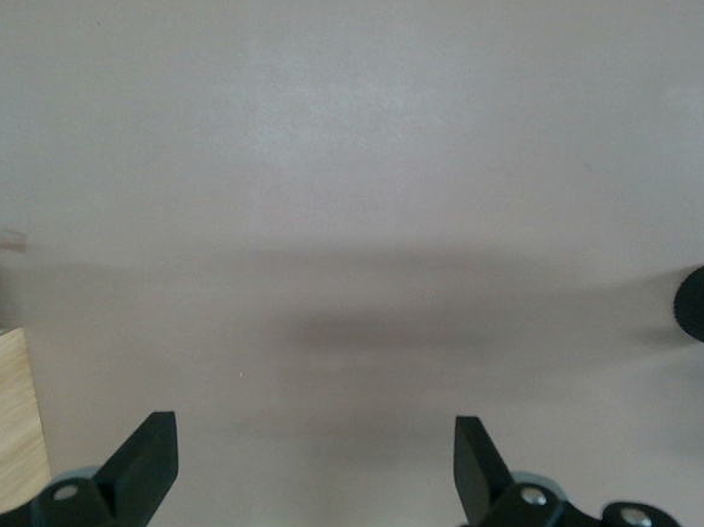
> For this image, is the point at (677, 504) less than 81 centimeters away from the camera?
yes
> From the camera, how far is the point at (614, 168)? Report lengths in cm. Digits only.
51.7
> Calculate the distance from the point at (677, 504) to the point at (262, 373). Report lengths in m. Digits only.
0.552
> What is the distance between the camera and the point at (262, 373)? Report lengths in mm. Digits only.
570
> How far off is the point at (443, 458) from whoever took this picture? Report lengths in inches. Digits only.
23.3
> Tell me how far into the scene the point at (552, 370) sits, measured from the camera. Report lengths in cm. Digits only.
56.7
